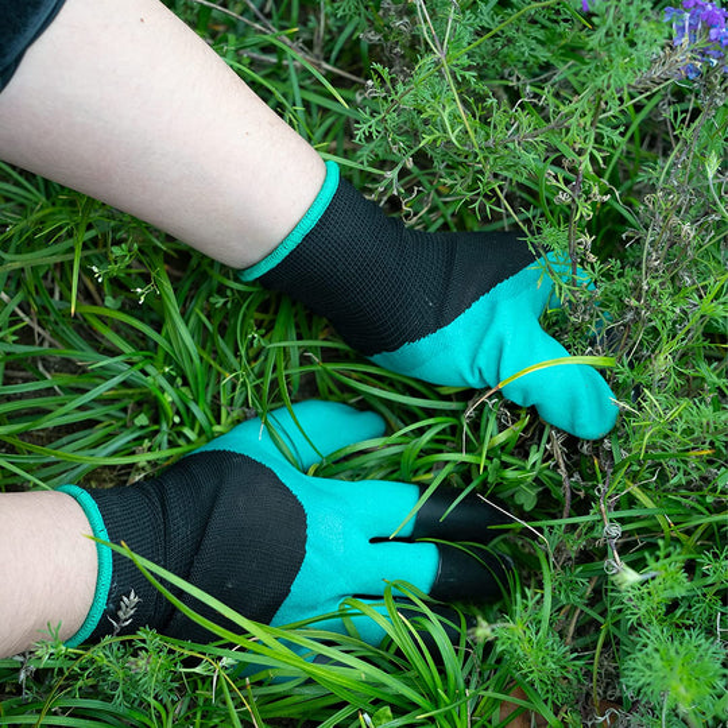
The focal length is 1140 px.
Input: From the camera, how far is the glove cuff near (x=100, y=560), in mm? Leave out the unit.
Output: 619
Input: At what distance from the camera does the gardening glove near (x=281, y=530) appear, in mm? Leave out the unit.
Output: 665
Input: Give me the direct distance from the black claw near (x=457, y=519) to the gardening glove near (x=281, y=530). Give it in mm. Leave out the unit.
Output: 113
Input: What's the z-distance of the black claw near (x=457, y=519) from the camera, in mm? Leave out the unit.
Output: 702
